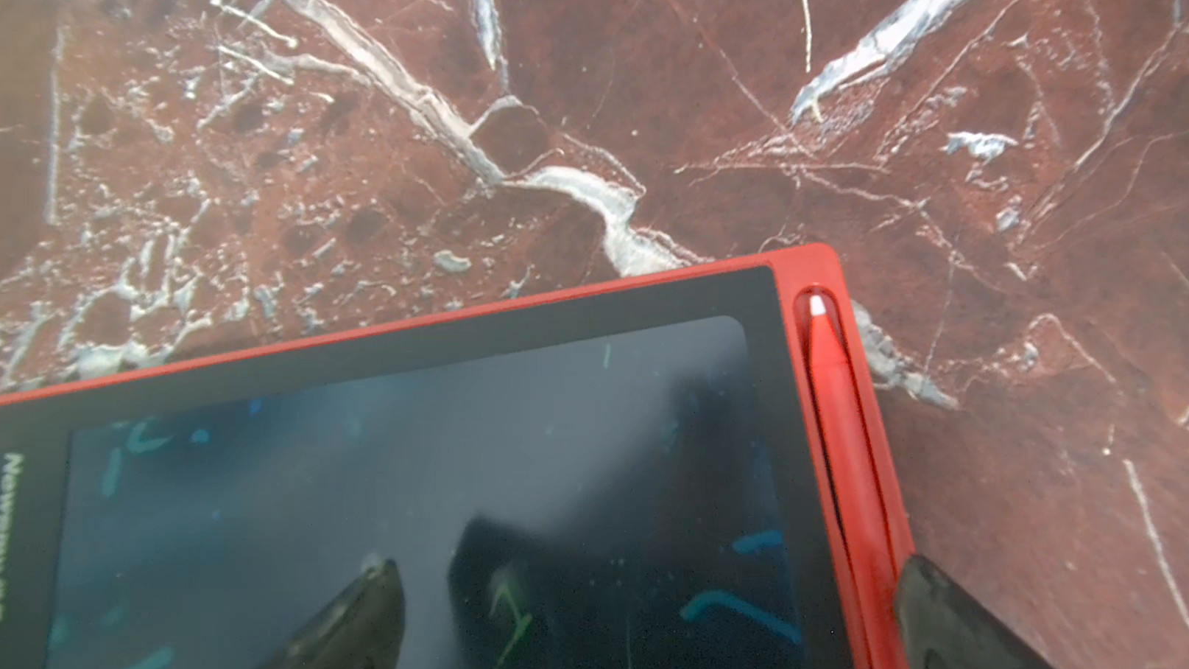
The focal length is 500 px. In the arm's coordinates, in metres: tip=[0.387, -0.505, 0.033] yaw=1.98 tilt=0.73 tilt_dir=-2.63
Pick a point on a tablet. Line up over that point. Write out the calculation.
Tablet: pixel (493, 522)
Going straight down, the gripper lands at: (651, 563)
Offset right in the image ≈ -0.035 m
Offset up in the image ≈ 0.008 m
Image right, in the arm's axes = (cos(yaw), sin(yaw)) = (cos(1.98), sin(1.98)) = (-0.398, 0.917)
Image up, in the arm's axes = (-sin(yaw), cos(yaw)) = (-0.917, -0.398)
Move = offset right × image right + offset up × image up = -0.035 × (-0.398, 0.917) + 0.008 × (-0.917, -0.398) = (0.007, -0.035) m
Target = tip + move = (0.387, -0.505) + (0.007, -0.035) = (0.394, -0.540) m
Distance to move = √(0.007² + (-0.035)²) = 0.036 m
Lined up before the move (within 0.02 m)? 0.036 ≥ 0.02, so no
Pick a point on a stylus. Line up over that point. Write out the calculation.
Stylus: pixel (832, 378)
Going straight down, the gripper lands at: (651, 563)
Offset right in the image ≈ 0.041 m
Offset up in the image ≈ 0.036 m
Image right, in the arm's axes = (cos(yaw), sin(yaw)) = (cos(1.98), sin(1.98)) = (-0.398, 0.917)
Image up, in the arm's axes = (-sin(yaw), cos(yaw)) = (-0.917, -0.398)
Move = offset right × image right + offset up × image up = 0.041 × (-0.398, 0.917) + 0.036 × (-0.917, -0.398) = (-0.049, 0.023) m
Target = tip + move = (0.387, -0.505) + (-0.049, 0.023) = (0.338, -0.482) m
Distance to move = √((-0.049)² + 0.023²) = 0.054 m
Lined up before the move (within 0.02 m)? 0.054 ≥ 0.02, so no
